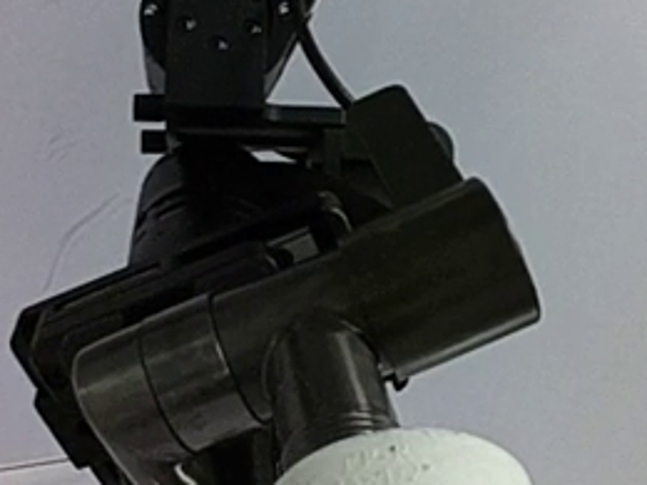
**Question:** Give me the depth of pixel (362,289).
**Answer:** It's roughly 14.8cm from the lens.

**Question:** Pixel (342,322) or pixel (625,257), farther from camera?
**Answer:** Pixel (625,257) is more distant.

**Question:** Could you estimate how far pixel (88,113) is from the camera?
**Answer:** Looks like 65.6cm.

